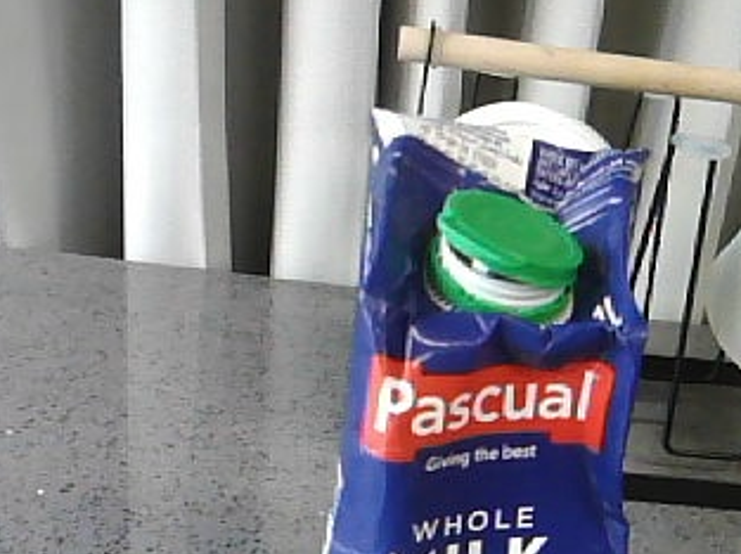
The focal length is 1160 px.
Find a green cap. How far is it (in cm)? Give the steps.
Location: (491, 228)
Edges: (445, 204), (576, 270)
Size in pixels = sqrt((576 - 445)^2 + (270 - 204)^2) = 147 px
True size ≈ 2.9 cm
Distance from the camera = focal length * true size / size in pixels = 1160 * 2.9 / 147 = 22.9 cm
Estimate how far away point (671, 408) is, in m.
0.56
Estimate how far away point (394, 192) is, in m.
0.24
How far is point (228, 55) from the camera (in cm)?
62.7
